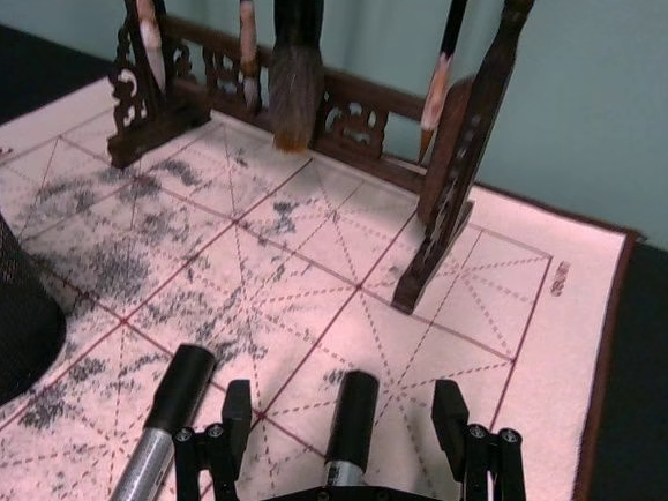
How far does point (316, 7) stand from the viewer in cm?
22.3

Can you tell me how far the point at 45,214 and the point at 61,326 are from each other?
106 millimetres

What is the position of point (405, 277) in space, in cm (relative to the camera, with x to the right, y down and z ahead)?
(4.1, 1.6, 26.5)

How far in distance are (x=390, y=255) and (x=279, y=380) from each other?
11.5 cm

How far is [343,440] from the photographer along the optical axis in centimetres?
20.2

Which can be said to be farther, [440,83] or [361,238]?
[361,238]

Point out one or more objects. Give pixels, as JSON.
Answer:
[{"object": "water-based marker", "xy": [357, 412]}]

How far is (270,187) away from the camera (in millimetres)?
348

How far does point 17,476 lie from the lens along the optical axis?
0.639ft

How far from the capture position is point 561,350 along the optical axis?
259 mm

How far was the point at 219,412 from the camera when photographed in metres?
0.22

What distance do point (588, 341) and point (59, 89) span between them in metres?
0.50

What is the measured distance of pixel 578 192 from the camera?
1.117 ft

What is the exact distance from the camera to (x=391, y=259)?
11.92 inches

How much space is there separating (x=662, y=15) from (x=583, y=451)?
0.24 m

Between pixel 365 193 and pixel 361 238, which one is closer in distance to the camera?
pixel 361 238

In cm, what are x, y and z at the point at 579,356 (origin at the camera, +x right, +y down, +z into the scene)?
(13.8, 5.9, 25.7)
